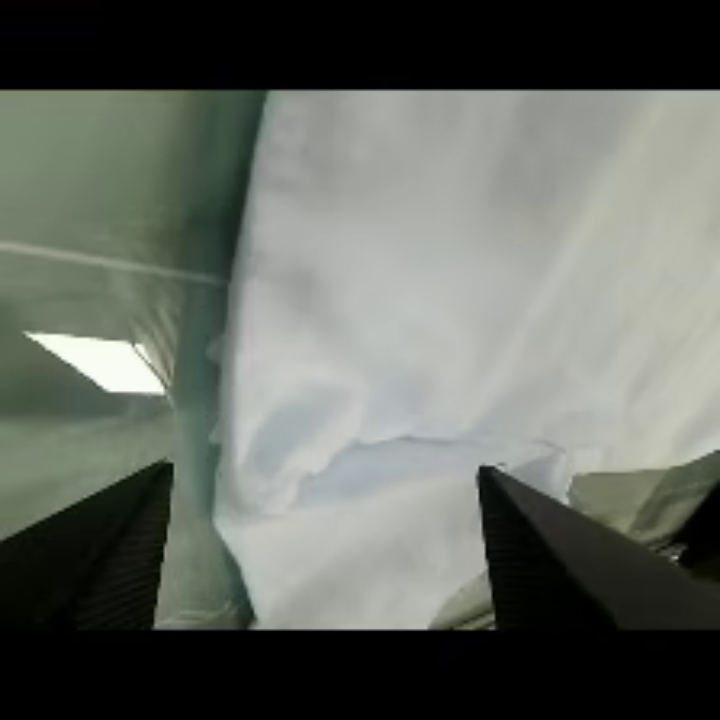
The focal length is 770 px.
How far away does the spot at pixel 708,310 sit from the point where this was shot?
(A) 14.6cm
(B) 40.4cm
(C) 24.2cm
B

Checking: how far is the spot at pixel 361,339 from my camera right now?
(A) 104.4cm
(B) 22.0cm
(C) 227.4cm
(D) 48.0cm
B

What's the range from the camera to the spot at pixel 368,290?
(A) 20.8cm
(B) 14.0cm
A

What's the as-the-crow-flies distance from the spot at pixel 368,290 to the spot at pixel 361,339? Report lengths in centimeters.
1.8cm

Next: depth of the spot at pixel 621,342 minus depth of the spot at pixel 695,175.
(A) 1.7cm
(B) 5.5cm
(C) 3.0cm
(D) 0.9cm
B

Can you tell how far the spot at pixel 62,544 is from the camera?
(A) 4.2cm
(B) 8.8cm
(C) 18.4cm
(D) 2.0cm
B

